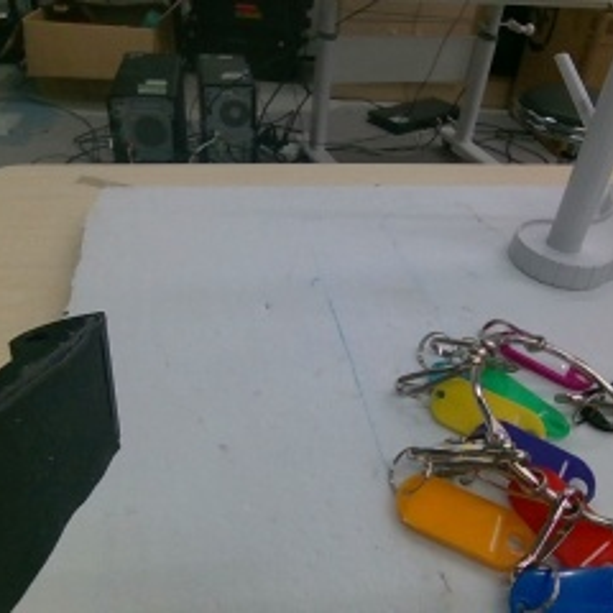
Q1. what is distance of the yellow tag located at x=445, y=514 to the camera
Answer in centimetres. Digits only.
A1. 19.2

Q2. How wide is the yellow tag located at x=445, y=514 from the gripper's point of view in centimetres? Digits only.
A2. 1.9

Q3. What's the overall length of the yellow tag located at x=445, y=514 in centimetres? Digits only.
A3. 4.7

